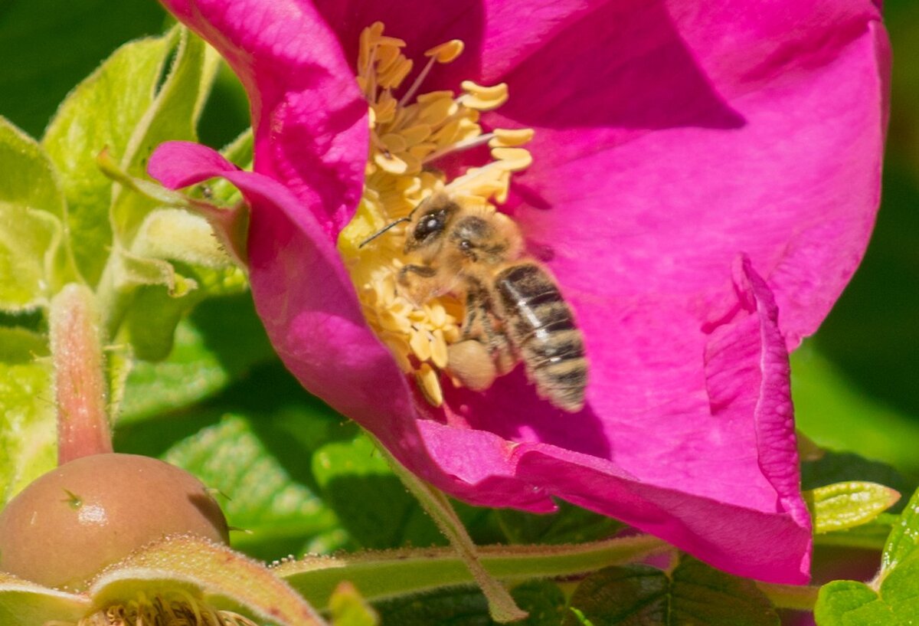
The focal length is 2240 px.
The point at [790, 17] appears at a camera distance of 11.6cm.
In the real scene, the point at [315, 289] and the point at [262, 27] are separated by 1.2cm, point to point.
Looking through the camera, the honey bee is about 11.1cm away.
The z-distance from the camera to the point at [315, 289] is 9.6cm.
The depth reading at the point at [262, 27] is 9.7cm.
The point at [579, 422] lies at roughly 11.5cm from the camera.
